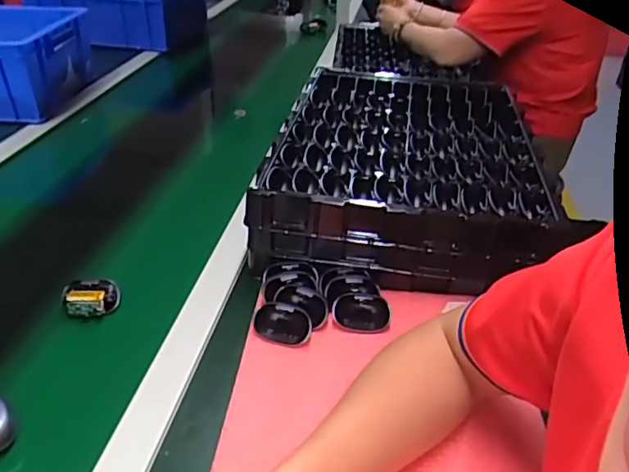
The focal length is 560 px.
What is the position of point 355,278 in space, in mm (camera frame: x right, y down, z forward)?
(43, 45, 599)

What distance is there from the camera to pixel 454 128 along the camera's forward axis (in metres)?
0.81

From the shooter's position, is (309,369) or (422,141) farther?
(422,141)

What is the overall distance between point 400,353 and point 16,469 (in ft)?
1.11

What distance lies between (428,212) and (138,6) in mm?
1273

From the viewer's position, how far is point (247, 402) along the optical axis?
18.82 inches

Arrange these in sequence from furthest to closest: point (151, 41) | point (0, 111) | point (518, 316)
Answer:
point (151, 41) → point (0, 111) → point (518, 316)

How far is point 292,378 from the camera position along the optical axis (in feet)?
1.66

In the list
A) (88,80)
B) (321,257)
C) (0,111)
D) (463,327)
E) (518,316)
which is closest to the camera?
(518,316)

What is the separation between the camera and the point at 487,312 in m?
0.41

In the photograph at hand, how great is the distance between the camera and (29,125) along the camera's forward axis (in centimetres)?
103.5

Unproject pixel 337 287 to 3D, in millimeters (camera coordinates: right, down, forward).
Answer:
(25, 54, 589)

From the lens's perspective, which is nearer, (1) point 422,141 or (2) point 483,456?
(2) point 483,456

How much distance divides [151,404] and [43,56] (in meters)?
0.84

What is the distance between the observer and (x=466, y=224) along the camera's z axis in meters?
0.58

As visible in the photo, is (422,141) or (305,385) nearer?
(305,385)

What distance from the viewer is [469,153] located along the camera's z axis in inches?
29.34

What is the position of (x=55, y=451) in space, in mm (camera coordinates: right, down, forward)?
(-235, 195, 507)

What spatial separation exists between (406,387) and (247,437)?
136 millimetres

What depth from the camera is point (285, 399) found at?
19.09 inches

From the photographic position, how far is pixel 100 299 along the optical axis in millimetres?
586

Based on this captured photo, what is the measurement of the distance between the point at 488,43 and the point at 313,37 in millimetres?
837

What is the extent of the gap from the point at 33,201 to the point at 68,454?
2.272 ft
